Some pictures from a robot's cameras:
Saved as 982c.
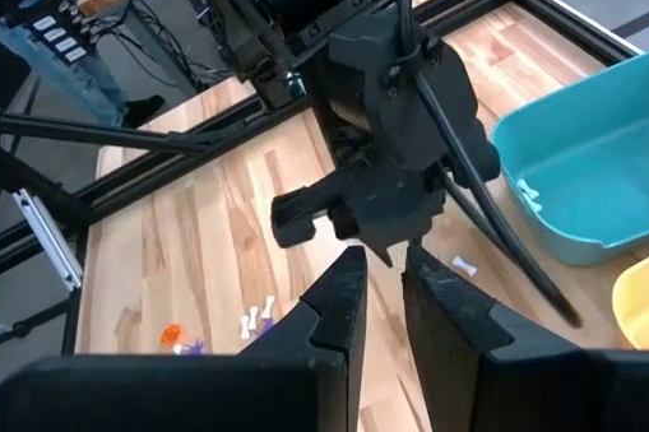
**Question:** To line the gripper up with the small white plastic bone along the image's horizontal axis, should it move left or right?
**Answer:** right

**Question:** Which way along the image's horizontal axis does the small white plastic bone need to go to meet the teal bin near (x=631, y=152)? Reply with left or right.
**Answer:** right

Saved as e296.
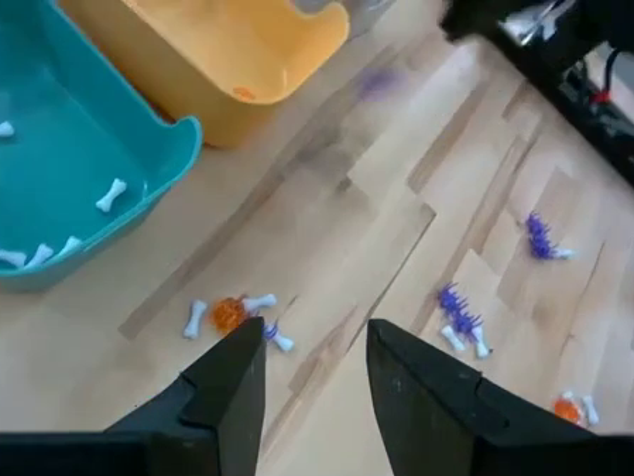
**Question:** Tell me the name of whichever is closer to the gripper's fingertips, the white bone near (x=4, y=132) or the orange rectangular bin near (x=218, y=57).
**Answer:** white bone

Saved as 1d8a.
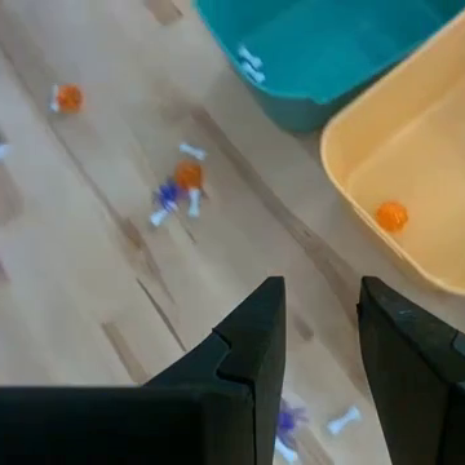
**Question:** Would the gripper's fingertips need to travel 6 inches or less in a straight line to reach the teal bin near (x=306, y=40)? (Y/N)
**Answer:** N.

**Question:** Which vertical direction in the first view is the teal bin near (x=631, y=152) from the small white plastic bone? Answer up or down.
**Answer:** up

